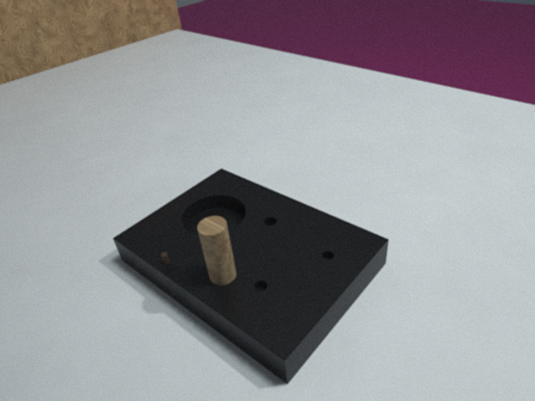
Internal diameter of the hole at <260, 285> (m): 0.009
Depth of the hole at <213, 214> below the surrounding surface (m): 0.013
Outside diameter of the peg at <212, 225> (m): 0.018
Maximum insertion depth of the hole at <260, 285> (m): 0.006
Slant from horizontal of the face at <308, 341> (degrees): 90
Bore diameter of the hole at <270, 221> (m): 0.010
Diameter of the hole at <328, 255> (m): 0.009
